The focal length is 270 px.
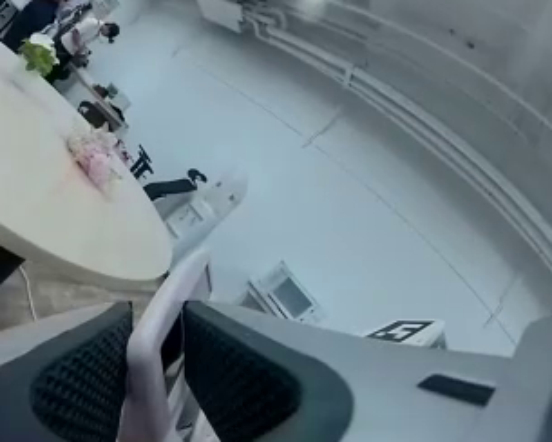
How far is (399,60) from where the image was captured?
3.128 m

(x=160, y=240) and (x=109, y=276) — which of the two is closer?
(x=109, y=276)

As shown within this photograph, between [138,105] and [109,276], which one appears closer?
[109,276]

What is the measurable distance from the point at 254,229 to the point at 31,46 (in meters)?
2.690

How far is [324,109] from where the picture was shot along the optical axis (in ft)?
11.044

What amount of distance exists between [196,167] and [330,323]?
2248 millimetres

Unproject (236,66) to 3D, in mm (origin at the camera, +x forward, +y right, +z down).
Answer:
(3657, -446, -2248)

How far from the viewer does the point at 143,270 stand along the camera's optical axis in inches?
17.57

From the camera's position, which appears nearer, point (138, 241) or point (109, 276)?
point (109, 276)

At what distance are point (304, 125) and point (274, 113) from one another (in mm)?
421

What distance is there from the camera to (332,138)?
128.17 inches

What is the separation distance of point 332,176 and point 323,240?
0.694 m

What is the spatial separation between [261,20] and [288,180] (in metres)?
2.095

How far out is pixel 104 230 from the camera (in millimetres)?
408

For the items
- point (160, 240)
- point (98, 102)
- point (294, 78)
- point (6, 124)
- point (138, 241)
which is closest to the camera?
point (6, 124)

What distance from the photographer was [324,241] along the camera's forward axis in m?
2.960

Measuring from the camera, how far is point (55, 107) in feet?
2.023

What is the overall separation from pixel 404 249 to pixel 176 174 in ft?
8.688

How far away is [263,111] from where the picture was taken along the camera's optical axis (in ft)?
11.194

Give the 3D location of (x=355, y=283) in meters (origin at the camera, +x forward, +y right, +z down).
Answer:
(2.844, 0.777, 0.599)

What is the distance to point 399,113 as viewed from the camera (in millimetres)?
2726

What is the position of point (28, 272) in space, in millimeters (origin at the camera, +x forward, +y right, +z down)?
(985, -1173, 322)

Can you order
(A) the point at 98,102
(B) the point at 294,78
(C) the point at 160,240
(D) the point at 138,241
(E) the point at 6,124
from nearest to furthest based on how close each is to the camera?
(E) the point at 6,124
(D) the point at 138,241
(C) the point at 160,240
(A) the point at 98,102
(B) the point at 294,78
